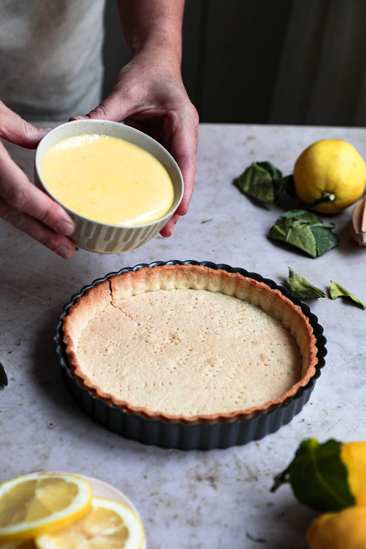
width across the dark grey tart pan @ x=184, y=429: 19.6 centimetres
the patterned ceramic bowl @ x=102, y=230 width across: 11.3 centimetres
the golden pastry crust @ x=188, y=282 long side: 23.5 centimetres
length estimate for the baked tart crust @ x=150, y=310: 22.8 centimetres
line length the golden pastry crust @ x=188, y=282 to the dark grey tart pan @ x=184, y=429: 19.6 centimetres
